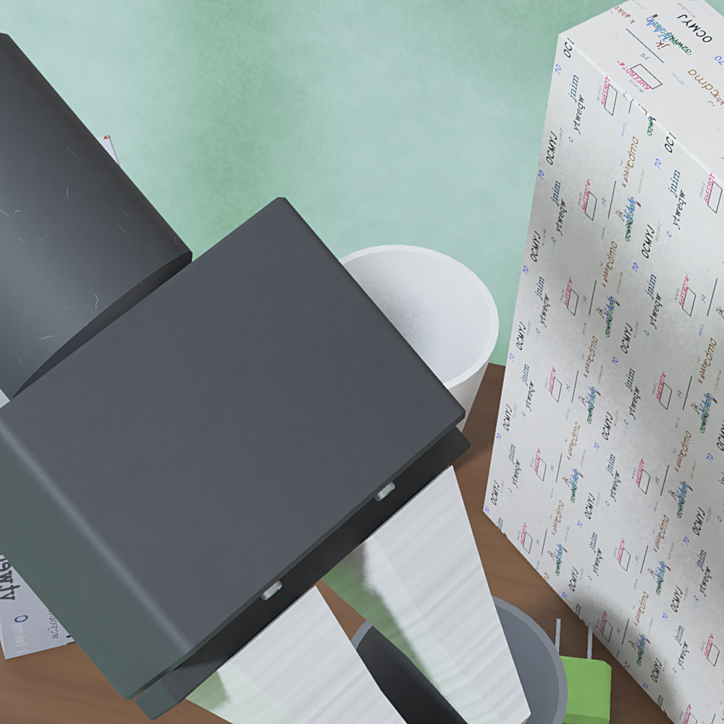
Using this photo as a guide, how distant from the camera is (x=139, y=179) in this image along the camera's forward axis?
1.50 m

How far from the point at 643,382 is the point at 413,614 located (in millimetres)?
330

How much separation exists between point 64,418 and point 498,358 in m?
1.10

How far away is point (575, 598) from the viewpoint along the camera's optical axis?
3.062 ft

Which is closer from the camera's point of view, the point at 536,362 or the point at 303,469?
the point at 303,469

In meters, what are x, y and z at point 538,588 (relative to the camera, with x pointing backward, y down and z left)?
(-0.947, 0.091, -0.071)

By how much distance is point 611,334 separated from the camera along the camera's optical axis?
0.82 metres

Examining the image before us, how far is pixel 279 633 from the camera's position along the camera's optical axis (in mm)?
477

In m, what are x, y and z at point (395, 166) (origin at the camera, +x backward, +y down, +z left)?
(-1.435, -0.119, -0.021)

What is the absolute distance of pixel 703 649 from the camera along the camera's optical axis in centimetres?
86.4

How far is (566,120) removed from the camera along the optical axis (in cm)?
77.8

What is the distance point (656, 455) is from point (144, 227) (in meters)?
0.38

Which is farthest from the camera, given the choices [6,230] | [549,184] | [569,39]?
[549,184]

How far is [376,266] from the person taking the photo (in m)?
0.95

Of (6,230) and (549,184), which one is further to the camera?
(549,184)

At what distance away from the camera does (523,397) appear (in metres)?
0.89

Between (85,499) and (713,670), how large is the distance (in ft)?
1.48

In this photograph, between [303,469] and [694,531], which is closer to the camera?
[303,469]

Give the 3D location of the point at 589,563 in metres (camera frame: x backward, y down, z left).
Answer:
(-0.910, 0.078, -0.088)

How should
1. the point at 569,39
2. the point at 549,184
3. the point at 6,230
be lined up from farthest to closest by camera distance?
the point at 549,184, the point at 569,39, the point at 6,230

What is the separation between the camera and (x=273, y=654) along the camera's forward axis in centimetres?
47.6

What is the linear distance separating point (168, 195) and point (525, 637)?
73.5cm

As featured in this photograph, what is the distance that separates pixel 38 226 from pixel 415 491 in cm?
9.9
